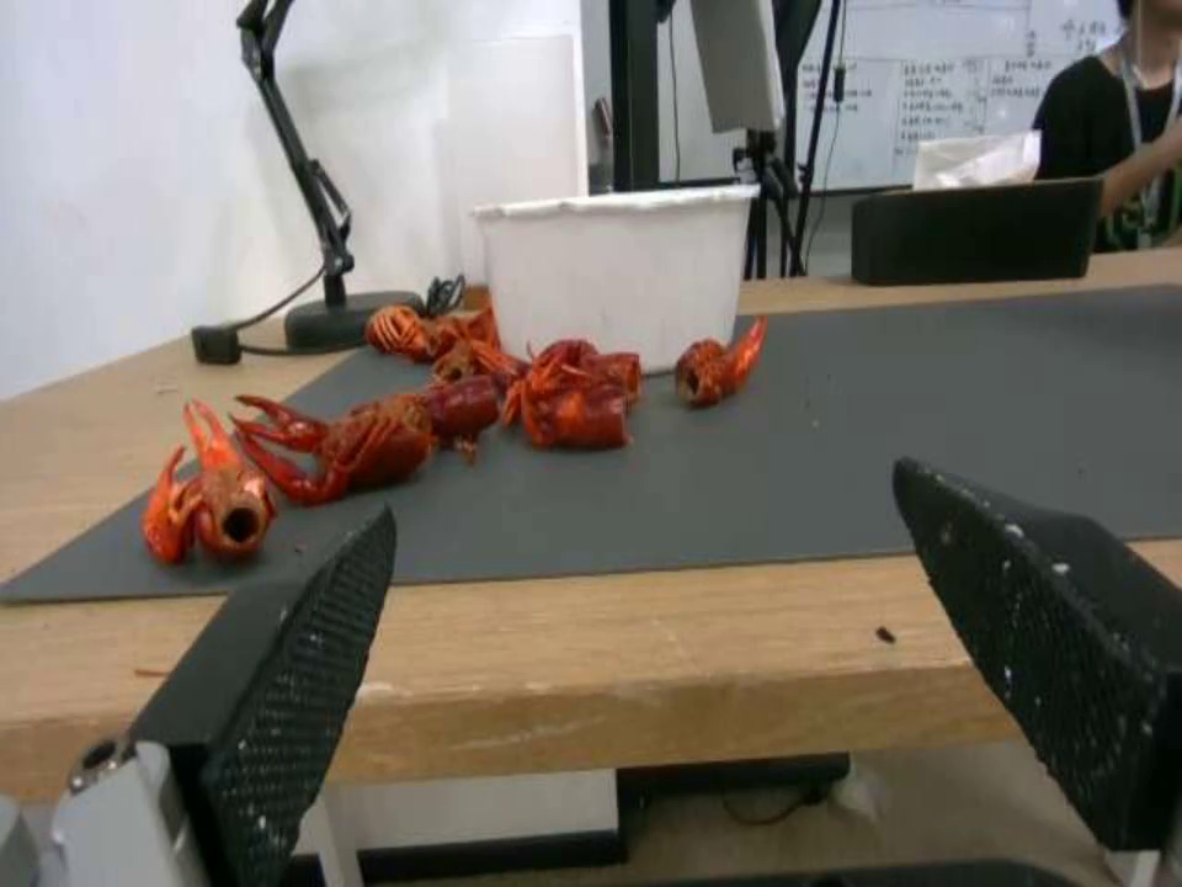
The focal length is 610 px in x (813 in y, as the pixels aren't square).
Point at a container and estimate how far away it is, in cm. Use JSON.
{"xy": [626, 272], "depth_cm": 38.4}
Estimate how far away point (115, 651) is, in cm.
19.6
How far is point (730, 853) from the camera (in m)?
1.012
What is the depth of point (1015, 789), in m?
1.084
